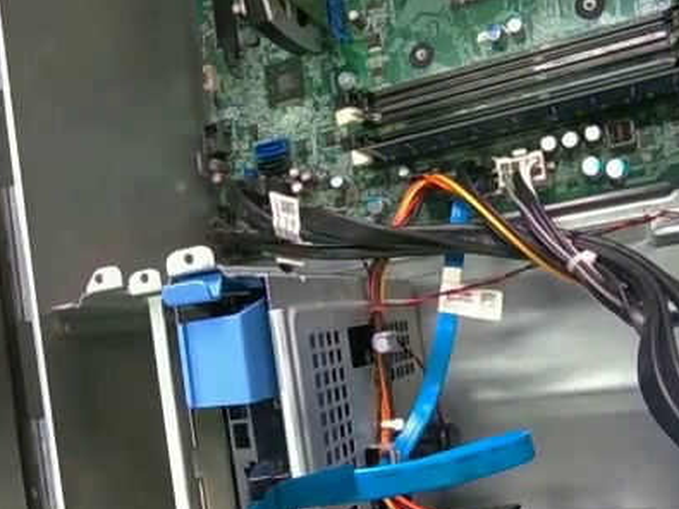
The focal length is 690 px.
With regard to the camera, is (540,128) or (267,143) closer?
(540,128)

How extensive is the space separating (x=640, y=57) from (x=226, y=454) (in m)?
0.221

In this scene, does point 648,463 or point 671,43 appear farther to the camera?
point 648,463

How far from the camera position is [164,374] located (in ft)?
0.697

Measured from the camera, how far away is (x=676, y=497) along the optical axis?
11.41 inches

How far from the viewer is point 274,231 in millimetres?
283

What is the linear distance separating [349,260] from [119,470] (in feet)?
0.406

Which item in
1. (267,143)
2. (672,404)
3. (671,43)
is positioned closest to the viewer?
(672,404)

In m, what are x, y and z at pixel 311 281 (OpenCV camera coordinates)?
(-0.010, 0.009, 0.236)

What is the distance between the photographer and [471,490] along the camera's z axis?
1.070 ft

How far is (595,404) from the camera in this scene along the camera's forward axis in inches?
12.03

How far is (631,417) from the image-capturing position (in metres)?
0.299

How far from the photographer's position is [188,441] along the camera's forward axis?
0.211 metres

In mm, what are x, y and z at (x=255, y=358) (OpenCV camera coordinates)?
(-25, 31, 202)

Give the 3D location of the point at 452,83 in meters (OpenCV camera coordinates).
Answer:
(0.051, -0.077, 0.314)

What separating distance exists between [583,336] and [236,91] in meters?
0.215

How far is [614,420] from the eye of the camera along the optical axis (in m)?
0.302

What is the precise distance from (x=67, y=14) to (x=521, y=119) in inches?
7.45

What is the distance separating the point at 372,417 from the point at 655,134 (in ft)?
0.539

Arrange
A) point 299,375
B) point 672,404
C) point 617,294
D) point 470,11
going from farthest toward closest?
point 470,11, point 617,294, point 299,375, point 672,404

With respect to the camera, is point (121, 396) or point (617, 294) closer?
point (617, 294)

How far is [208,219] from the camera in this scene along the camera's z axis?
355 millimetres

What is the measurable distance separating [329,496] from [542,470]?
0.195 meters
